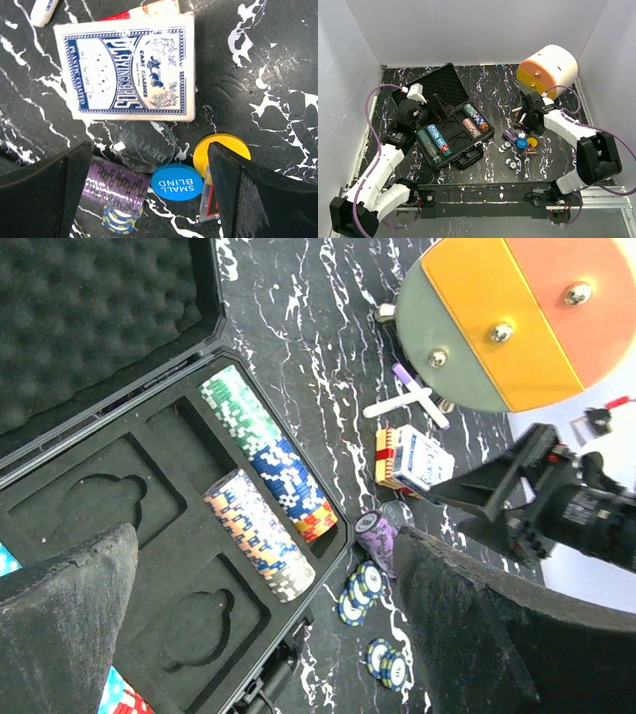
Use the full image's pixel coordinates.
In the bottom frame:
Advance the TCP 4.1 cm along its approach direction: would it remain short of the case @ (264, 536)? Yes or no? yes
